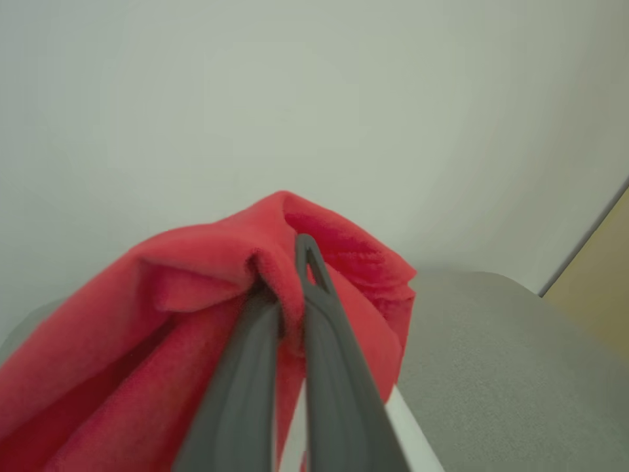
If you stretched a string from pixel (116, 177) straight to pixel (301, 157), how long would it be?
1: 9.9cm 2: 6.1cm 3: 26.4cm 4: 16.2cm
3
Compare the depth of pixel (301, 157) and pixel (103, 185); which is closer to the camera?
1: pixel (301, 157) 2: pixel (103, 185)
2
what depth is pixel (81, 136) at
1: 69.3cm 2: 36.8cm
2
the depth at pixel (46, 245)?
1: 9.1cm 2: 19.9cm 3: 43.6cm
3
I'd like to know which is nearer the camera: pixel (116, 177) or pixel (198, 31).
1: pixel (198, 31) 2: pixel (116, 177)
1
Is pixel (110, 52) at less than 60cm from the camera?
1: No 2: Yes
2
